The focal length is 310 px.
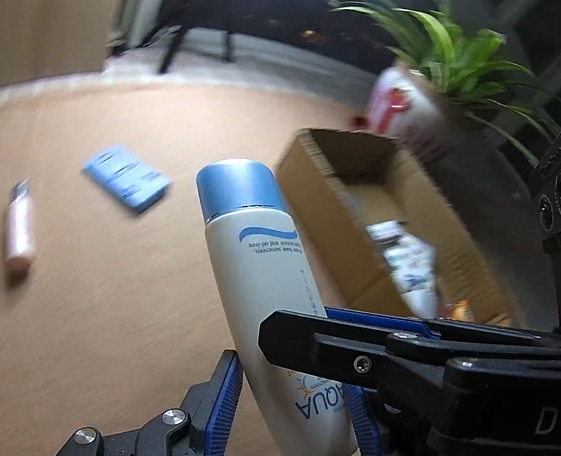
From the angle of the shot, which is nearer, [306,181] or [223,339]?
[223,339]

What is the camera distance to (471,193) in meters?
0.599

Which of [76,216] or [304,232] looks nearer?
[76,216]

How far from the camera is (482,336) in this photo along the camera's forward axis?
78 mm

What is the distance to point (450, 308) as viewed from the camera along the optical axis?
0.304 metres

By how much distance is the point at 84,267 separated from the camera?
0.183m

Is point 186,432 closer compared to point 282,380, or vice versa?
point 186,432

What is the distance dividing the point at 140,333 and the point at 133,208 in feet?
0.336

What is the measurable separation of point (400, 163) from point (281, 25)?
0.408 meters

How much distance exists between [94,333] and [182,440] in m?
0.135

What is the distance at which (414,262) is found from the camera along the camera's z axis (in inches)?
10.99

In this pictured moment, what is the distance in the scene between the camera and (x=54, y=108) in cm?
25.6

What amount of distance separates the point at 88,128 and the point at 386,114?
36.4cm

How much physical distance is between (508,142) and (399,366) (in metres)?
1.713

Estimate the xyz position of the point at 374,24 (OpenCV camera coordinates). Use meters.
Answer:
(0.214, -0.502, 0.604)

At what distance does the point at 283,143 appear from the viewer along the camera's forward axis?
0.367 m

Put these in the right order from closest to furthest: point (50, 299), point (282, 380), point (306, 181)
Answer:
point (282, 380)
point (50, 299)
point (306, 181)

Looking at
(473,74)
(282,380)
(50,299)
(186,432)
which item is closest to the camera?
(186,432)

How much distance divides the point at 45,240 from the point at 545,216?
311 millimetres

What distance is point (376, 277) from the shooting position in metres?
0.221

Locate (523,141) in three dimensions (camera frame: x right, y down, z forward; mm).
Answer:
(1230, -513, 1192)

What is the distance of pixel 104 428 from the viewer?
0.129 metres

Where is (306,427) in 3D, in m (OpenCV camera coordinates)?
(0.010, 0.075, 0.099)
